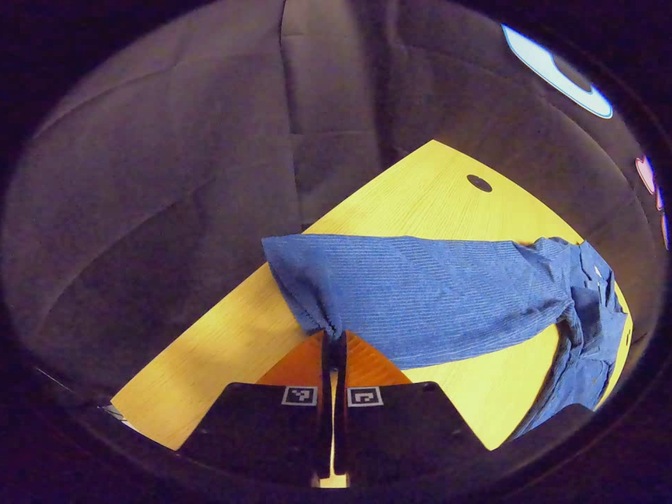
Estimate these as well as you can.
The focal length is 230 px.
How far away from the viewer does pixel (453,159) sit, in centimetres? 38.1 centimetres
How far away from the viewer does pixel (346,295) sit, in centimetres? 18.1 centimetres
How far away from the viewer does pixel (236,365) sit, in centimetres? 13.9 centimetres
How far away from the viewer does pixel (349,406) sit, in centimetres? 6.1 centimetres
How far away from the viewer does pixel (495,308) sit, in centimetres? 17.5 centimetres
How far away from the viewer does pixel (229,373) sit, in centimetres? 13.4 centimetres
